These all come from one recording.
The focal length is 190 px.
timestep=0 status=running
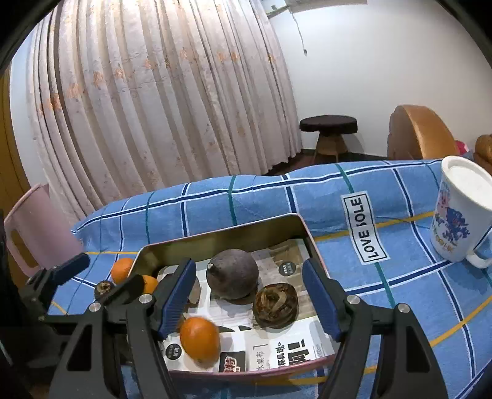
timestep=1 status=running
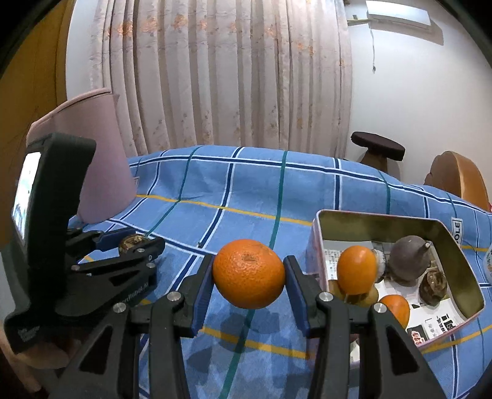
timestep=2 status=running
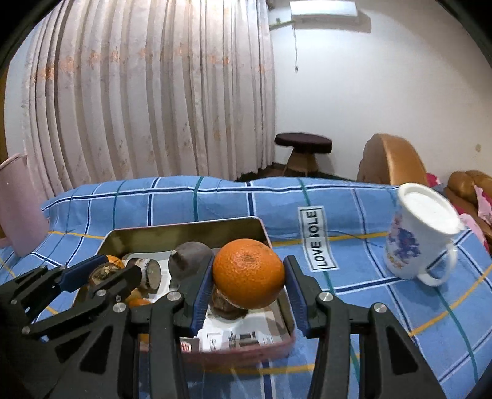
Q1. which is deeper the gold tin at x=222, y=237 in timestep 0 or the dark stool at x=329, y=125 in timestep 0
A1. dark stool

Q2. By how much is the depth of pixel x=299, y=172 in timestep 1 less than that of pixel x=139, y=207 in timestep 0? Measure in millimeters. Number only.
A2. 47

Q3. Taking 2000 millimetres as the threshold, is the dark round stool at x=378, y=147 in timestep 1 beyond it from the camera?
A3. nope

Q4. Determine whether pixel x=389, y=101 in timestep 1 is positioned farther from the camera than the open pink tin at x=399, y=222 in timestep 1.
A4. yep

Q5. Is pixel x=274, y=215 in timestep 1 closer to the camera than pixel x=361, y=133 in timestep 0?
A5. yep

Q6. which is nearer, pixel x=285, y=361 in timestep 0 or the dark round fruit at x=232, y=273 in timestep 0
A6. pixel x=285, y=361 in timestep 0

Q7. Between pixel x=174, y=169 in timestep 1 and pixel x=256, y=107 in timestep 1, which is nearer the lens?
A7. pixel x=174, y=169 in timestep 1

